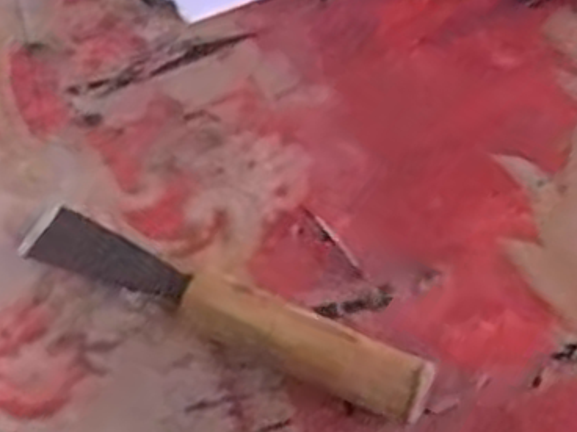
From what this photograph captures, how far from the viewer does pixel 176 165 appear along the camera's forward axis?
1.923 feet

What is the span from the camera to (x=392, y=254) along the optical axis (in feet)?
1.812

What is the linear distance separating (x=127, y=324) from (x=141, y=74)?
0.506 ft

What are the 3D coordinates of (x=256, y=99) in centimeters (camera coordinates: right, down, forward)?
(-1.8, -6.6, 59.9)

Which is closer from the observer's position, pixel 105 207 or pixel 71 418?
pixel 71 418

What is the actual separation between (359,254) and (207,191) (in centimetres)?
9.1

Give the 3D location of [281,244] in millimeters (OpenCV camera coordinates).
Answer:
(-4, 15, 563)

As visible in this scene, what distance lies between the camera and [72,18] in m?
0.627

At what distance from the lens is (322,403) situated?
1.669 ft

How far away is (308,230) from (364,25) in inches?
5.26

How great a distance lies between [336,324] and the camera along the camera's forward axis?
1.691ft

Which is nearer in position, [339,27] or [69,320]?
[69,320]

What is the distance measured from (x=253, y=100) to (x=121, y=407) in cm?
18.4

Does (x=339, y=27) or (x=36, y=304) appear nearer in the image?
(x=36, y=304)

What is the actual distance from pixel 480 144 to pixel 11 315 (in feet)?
0.850

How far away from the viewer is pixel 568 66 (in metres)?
0.597

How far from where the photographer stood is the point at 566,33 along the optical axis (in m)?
0.604

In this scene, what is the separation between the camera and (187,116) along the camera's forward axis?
60.1 centimetres

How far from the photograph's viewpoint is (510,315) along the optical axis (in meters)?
0.532

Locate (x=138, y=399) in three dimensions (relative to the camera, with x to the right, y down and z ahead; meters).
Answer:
(-0.072, 0.088, 0.523)

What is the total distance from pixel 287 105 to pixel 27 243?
15.8cm
